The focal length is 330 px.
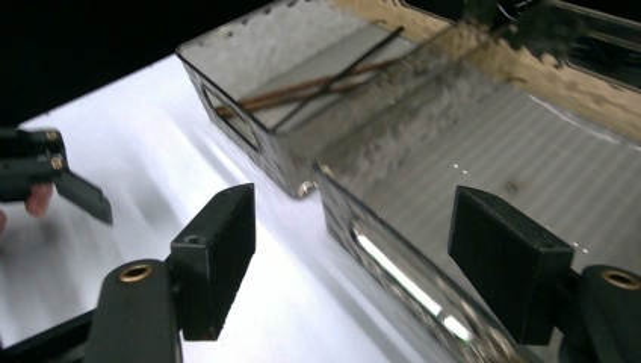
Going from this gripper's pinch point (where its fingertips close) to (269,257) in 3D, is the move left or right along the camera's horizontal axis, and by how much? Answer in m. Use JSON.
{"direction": "left", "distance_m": 0.045}

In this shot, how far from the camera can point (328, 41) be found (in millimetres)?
393

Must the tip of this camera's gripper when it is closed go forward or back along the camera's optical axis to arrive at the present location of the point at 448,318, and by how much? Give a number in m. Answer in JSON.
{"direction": "forward", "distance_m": 0.050}

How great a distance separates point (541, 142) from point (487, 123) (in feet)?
0.151

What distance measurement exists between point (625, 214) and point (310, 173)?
0.224 m

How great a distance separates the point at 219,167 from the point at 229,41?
0.120 meters

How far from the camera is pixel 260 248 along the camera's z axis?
0.804 ft

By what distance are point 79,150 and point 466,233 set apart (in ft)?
1.243

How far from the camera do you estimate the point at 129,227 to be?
270 millimetres

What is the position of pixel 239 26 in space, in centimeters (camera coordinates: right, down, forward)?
(-7.6, -14.7, 31.0)

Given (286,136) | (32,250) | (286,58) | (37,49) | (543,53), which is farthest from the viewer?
(37,49)

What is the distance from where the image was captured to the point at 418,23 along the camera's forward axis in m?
0.380

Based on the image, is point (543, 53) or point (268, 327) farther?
point (543, 53)

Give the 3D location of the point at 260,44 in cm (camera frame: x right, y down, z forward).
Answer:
(-6.1, -14.0, 33.6)

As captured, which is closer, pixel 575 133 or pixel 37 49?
pixel 575 133

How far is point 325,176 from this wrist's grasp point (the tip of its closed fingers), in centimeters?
7.0

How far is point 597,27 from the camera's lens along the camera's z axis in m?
0.259

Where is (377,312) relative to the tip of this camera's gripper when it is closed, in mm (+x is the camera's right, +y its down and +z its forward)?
(27, 76, 95)

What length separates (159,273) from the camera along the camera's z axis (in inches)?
2.53

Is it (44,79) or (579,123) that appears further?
(44,79)

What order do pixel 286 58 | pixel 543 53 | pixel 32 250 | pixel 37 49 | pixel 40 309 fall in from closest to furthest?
pixel 40 309, pixel 32 250, pixel 543 53, pixel 286 58, pixel 37 49

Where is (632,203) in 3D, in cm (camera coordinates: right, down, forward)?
(22.3, 1.6, 23.3)

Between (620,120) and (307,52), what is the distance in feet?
0.996

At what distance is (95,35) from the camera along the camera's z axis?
16.25 inches

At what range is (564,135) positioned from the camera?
0.912ft

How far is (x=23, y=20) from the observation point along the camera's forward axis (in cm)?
37.8

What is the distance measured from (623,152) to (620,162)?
13 mm
